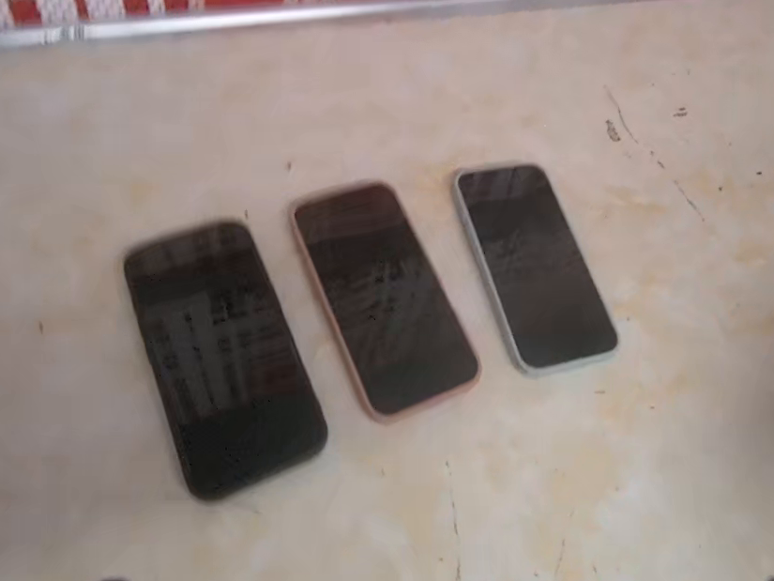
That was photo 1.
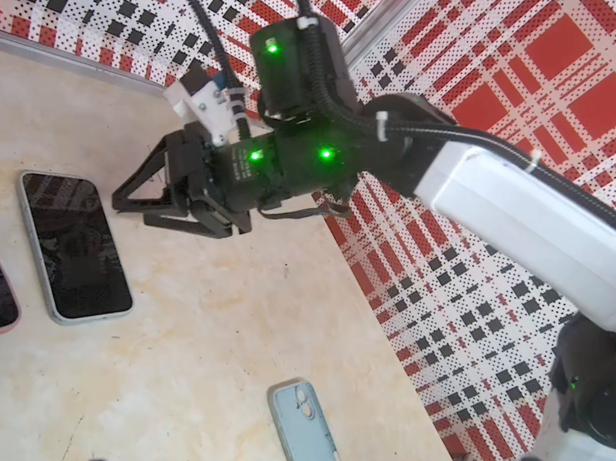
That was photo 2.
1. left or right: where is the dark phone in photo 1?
Right
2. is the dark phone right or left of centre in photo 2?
Left
